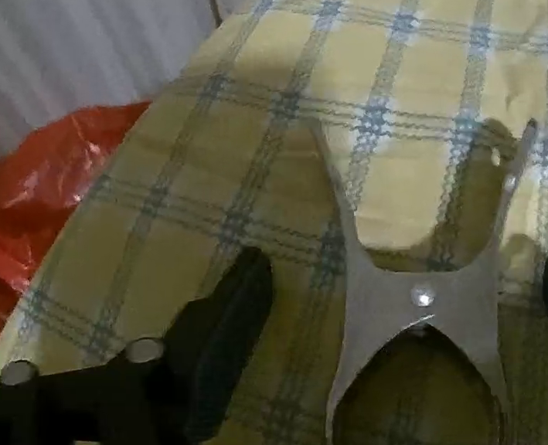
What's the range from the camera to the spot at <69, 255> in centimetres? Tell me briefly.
Somewhere near 14.3 cm.
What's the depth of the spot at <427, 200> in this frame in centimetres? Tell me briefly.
Approximately 12.4 cm.
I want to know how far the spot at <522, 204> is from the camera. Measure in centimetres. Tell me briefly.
Around 11.6 cm.
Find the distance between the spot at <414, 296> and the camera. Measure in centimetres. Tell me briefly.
Around 10.7 cm.
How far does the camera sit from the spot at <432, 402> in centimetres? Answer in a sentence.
It's about 10.2 cm away.
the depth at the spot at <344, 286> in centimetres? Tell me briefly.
Maybe 12.0 cm.
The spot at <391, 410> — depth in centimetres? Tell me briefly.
Maybe 10.3 cm.
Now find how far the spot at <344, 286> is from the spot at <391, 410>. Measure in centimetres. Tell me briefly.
Roughly 3.4 cm in a straight line.
